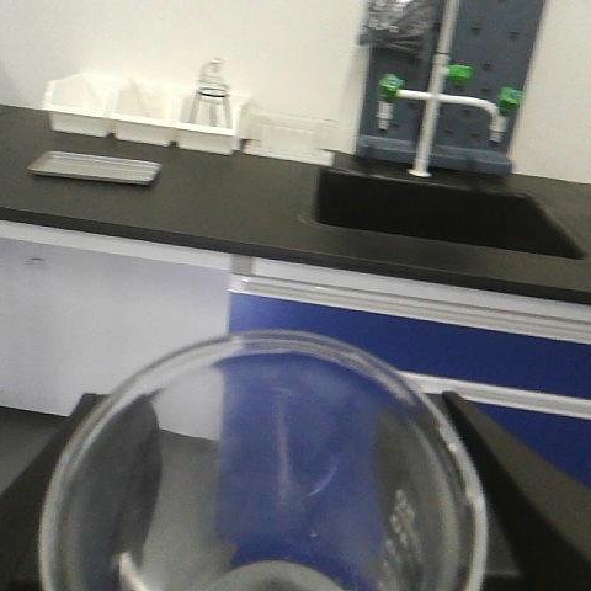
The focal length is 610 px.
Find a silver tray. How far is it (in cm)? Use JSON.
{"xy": [68, 165], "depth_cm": 122.5}
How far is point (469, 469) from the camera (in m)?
0.097
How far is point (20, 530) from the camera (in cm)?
8.0
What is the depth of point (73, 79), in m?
1.578
